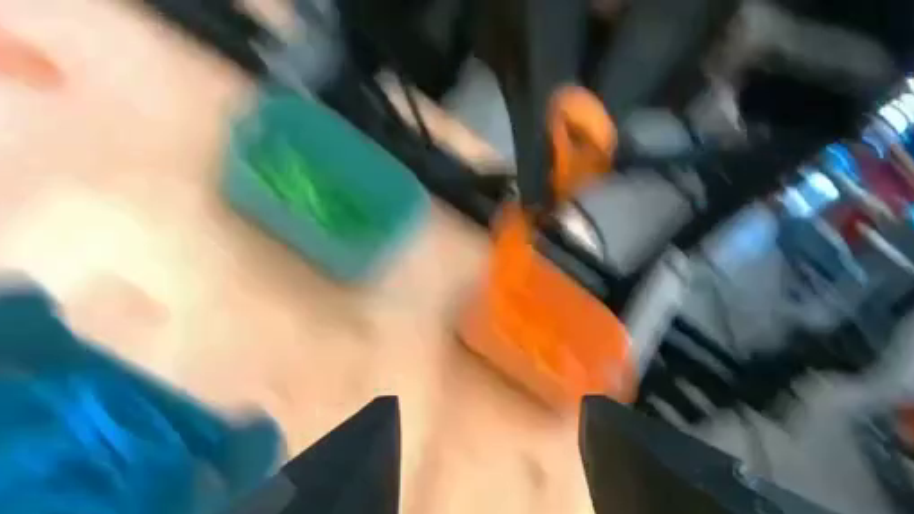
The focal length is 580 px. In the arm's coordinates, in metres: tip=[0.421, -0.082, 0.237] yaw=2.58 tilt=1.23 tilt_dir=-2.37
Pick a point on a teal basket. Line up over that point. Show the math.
Teal basket: pixel (356, 168)
Where the gripper would land: below the picture
Gap right in the picture ≈ 0.016 m
Gap up in the picture ≈ 0.381 m
Picture right, in the arm's axes = (cos(yaw), sin(yaw)) = (cos(2.58), sin(2.58)) = (-0.846, 0.533)
Picture up, in the arm's axes = (-sin(yaw), cos(yaw)) = (-0.533, -0.846)
Move = gap right · picture right + gap up · picture up = 0.016 · (-0.846, 0.533) + 0.381 · (-0.533, -0.846) = (-0.217, -0.314) m
Target = tip + move = (0.421, -0.082) + (-0.217, -0.314) = (0.204, -0.396) m
Distance to move = √((-0.217)² + (-0.314)²) = 0.382 m
Lined up before the move (within 0.02 m)? 0.382 ≥ 0.02, so no
